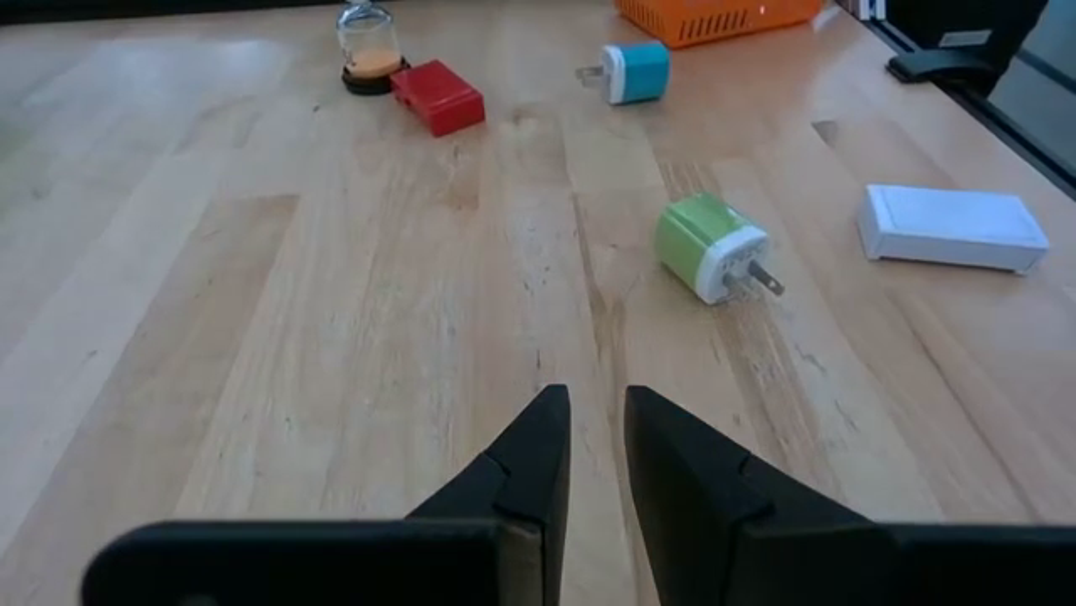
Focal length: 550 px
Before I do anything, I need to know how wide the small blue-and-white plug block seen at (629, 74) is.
3.1 centimeters.

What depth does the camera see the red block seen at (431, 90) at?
31.8 centimeters.

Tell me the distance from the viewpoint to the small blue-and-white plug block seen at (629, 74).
31.0 centimeters.

